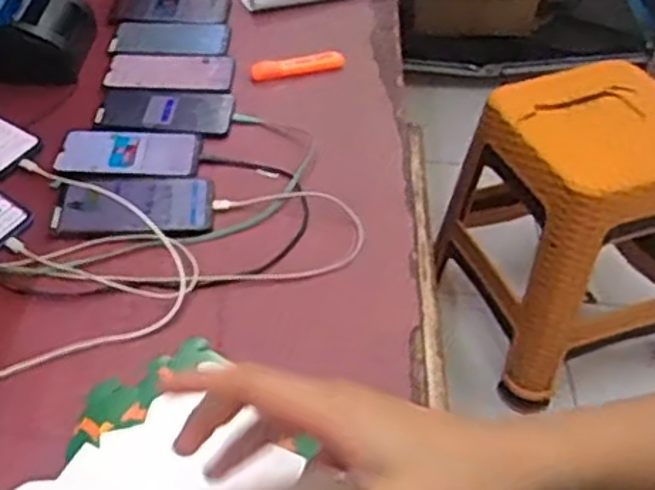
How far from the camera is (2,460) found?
659mm

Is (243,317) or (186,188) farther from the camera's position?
(186,188)

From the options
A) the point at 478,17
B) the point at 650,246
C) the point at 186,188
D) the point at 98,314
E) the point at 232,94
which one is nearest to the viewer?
the point at 98,314

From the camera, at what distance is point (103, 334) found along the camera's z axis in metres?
0.746

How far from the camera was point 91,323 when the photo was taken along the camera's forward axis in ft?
2.458

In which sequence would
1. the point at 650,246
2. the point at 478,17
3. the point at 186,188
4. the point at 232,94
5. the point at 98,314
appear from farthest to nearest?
the point at 478,17, the point at 650,246, the point at 232,94, the point at 186,188, the point at 98,314

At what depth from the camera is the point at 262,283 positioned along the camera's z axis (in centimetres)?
79.0

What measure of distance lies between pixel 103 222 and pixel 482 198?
108.2cm

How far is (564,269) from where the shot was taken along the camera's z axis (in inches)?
58.73

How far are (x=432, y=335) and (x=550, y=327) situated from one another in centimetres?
86.8

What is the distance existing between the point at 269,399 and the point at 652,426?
0.535 feet

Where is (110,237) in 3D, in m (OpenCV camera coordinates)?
(-0.222, -0.006, 0.800)

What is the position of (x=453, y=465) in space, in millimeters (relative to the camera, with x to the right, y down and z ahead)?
(46, 84, 349)

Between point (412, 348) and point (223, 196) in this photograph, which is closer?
point (412, 348)

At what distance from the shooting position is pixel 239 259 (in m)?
0.802

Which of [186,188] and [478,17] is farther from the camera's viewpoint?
[478,17]

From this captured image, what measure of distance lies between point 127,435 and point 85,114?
432 mm

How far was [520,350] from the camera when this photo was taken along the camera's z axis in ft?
5.308

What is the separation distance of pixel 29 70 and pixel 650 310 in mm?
1208

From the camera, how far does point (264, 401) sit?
361mm

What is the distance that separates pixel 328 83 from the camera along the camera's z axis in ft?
3.319

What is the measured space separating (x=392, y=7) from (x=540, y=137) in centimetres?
50.6

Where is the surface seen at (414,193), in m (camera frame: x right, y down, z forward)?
(0.088, -0.058, 0.885)
